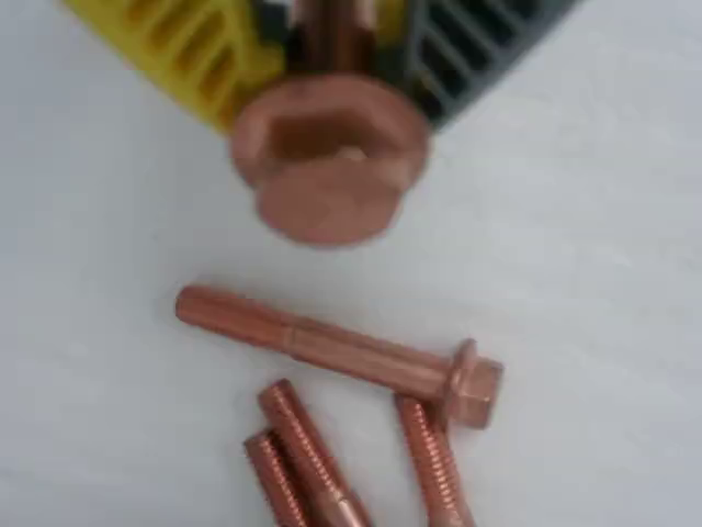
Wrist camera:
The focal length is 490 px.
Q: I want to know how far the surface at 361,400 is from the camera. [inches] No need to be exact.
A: 7
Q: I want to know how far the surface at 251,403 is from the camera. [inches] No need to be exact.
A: 7
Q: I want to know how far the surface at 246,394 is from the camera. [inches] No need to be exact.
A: 7
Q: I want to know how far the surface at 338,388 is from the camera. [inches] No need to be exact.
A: 7
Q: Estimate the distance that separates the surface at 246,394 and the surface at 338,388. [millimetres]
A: 35
